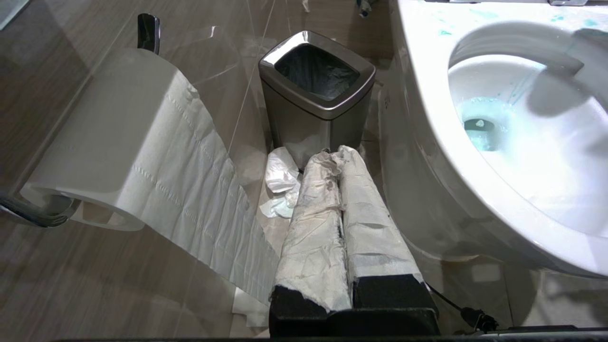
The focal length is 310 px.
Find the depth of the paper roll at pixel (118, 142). Depth: 18.4 centimeters.
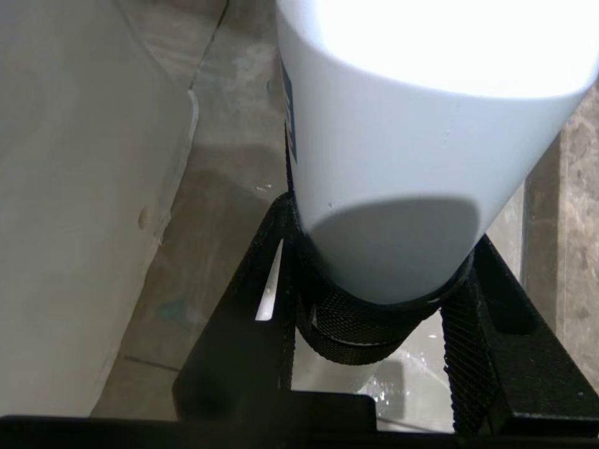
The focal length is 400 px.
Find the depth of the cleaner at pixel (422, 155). Depth: 5.4 centimeters.
